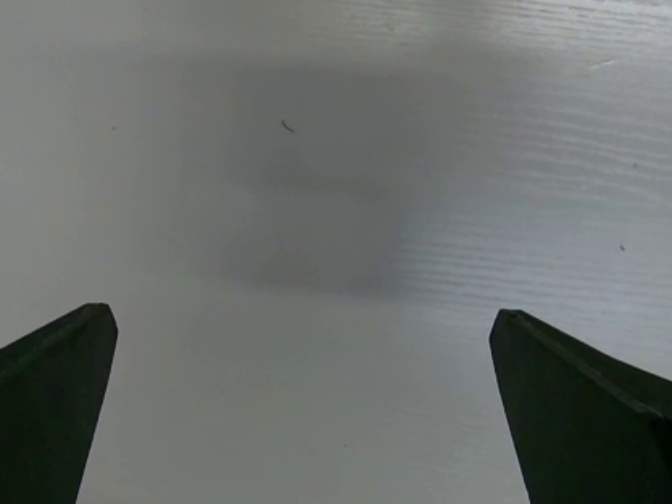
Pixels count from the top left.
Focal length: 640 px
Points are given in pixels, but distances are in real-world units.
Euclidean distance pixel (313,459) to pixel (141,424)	90 mm
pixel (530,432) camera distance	126 mm
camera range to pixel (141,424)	320 mm
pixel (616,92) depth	224 mm
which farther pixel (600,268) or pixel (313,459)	Pixel (313,459)
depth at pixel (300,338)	284 mm
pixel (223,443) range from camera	316 mm
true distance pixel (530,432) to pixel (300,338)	167 mm
